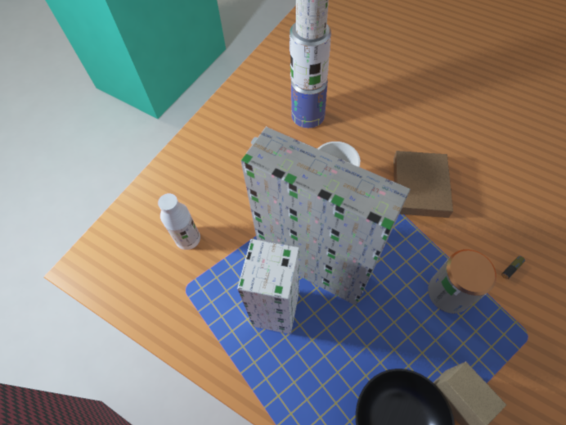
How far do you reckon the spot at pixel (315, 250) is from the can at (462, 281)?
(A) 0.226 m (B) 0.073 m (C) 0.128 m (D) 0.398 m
(A) 0.226 m
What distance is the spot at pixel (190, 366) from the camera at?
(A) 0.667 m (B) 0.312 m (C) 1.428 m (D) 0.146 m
(A) 0.667 m
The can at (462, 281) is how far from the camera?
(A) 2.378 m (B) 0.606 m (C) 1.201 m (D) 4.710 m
(B) 0.606 m
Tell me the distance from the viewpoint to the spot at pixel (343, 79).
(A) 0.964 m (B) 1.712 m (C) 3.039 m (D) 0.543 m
(A) 0.964 m
